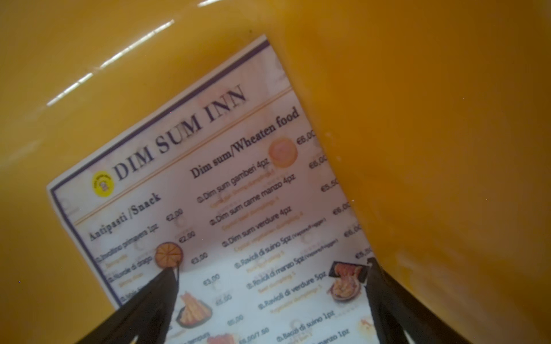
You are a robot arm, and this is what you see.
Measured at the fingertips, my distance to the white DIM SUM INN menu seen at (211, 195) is 1.9 inches.
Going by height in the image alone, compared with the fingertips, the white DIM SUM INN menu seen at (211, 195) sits higher.
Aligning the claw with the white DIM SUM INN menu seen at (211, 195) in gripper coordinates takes 1.2 inches left and 1.3 inches up.
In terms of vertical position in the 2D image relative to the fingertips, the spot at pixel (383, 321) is further down.
